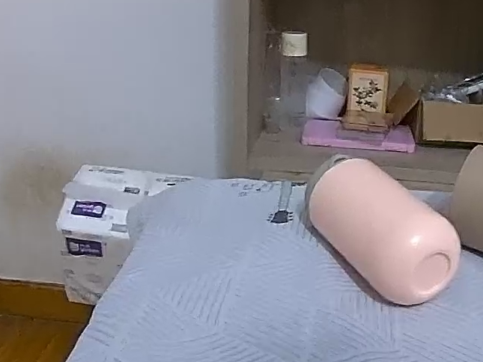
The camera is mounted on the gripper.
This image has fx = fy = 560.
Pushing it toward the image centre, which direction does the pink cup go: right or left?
left
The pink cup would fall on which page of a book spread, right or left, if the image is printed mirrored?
left
